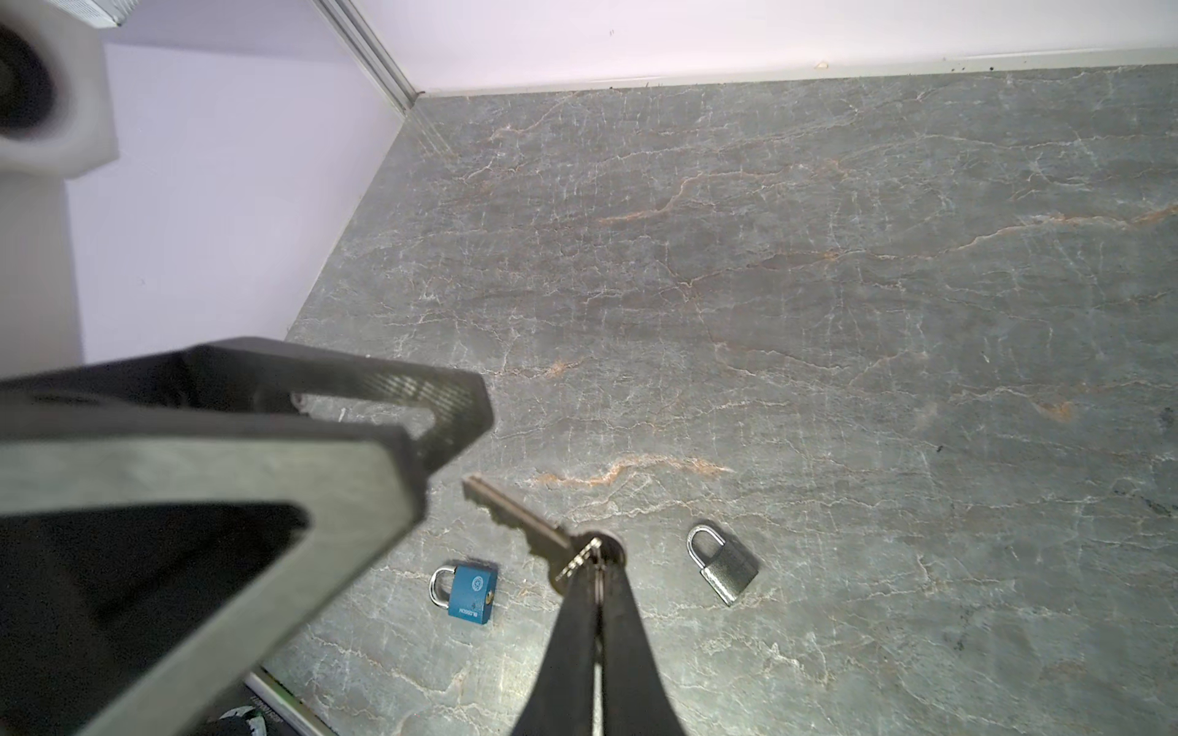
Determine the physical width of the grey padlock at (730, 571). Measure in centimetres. 3.2
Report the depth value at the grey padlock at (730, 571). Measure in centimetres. 29.8
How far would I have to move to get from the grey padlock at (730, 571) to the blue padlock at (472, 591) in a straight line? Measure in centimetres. 21.1
